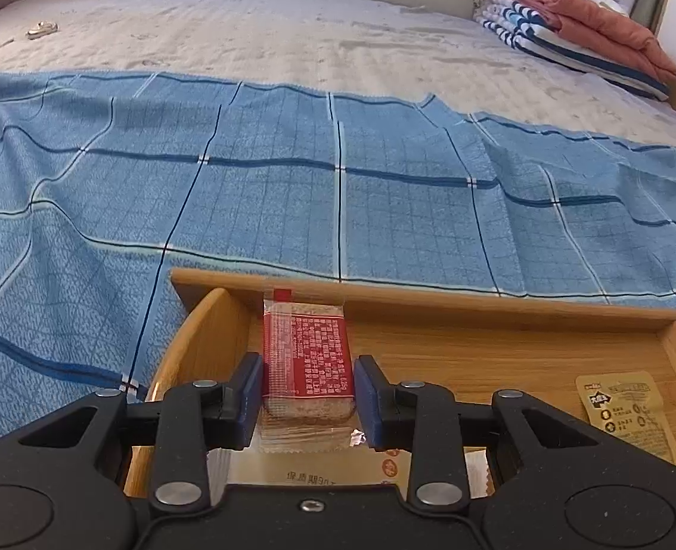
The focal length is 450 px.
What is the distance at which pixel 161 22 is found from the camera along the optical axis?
0.69m

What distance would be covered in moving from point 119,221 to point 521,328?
10.21 inches

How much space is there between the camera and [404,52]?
2.342ft

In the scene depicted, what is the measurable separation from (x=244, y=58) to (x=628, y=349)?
56.5 cm

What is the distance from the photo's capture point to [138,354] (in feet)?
0.64

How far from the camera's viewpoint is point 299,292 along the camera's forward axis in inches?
8.73

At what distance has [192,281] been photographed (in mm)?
213

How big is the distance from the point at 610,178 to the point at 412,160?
0.25 meters

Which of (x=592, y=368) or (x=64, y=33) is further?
(x=64, y=33)

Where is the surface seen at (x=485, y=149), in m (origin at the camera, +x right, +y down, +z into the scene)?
(0.133, -0.111, 0.373)

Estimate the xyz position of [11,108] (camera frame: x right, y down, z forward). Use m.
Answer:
(-0.343, -0.174, 0.353)

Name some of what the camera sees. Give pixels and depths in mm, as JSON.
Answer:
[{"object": "red-labelled cracker pack", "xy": [306, 358], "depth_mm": 145}, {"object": "wooden tray", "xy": [464, 340], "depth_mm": 235}, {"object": "blue checked cloth", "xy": [326, 215], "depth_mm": 303}]

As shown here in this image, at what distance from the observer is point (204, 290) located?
0.703ft

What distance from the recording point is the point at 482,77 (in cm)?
68.9

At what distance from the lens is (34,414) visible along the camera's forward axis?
158mm

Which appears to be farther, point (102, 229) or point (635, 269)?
point (635, 269)

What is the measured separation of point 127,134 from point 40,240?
0.495 feet

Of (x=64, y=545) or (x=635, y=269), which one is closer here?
(x=64, y=545)
